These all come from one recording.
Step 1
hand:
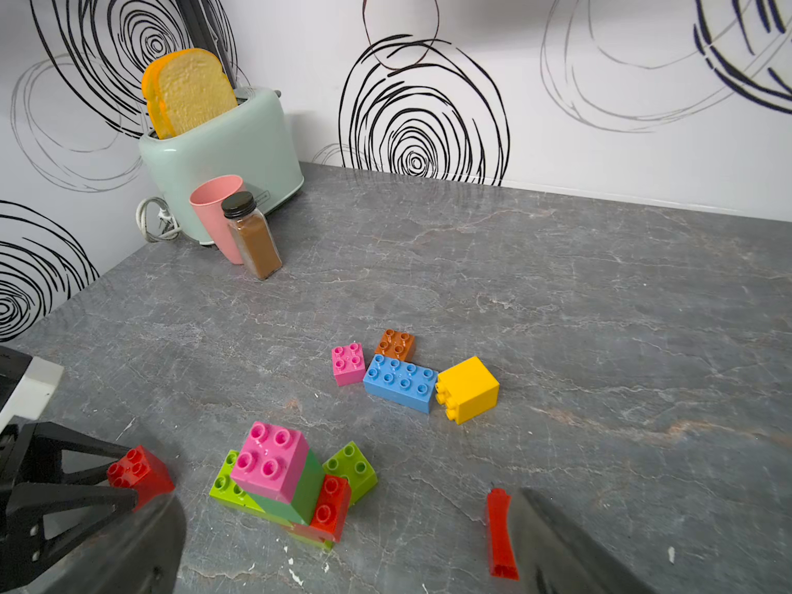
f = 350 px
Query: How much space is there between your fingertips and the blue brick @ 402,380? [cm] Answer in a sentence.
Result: The blue brick @ 402,380 is located 22.4 cm from the end effector's fingertips.
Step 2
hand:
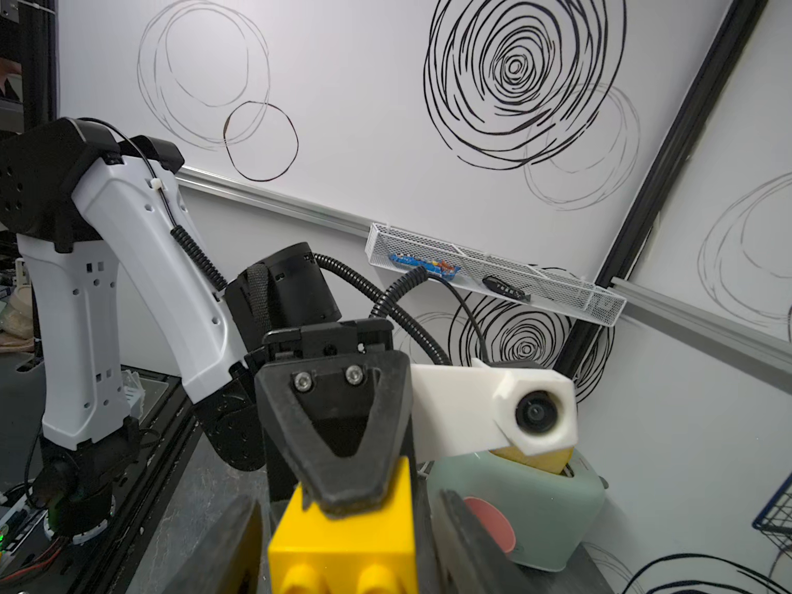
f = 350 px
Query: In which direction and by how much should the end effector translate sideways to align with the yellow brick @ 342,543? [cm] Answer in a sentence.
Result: The lateral offset of the yellow brick @ 342,543 from the gripper fingertips is 0.1 cm to the left.
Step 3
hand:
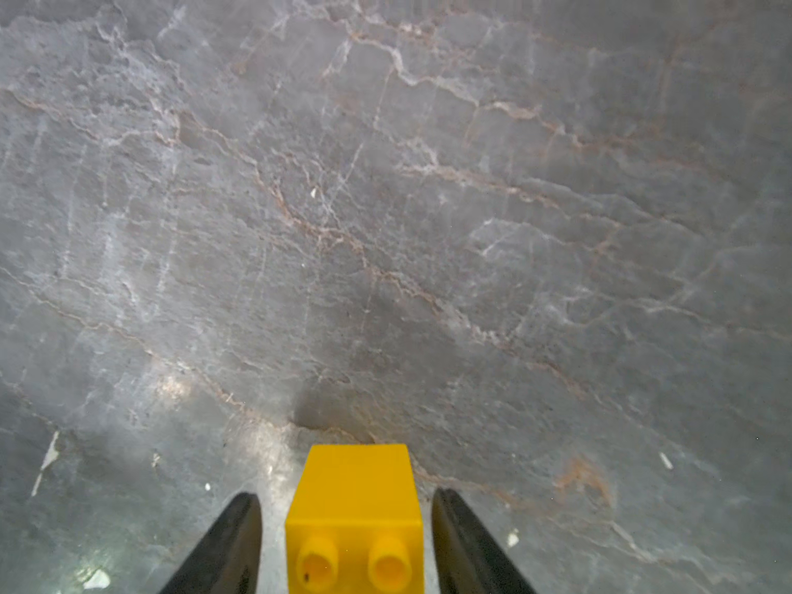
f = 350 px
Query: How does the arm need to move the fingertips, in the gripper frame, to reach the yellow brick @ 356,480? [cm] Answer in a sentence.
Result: From the current fingertip position, the yellow brick @ 356,480 is reached by moving 0.2 cm to the right, 0.7 cm up and 0.3 cm forward.
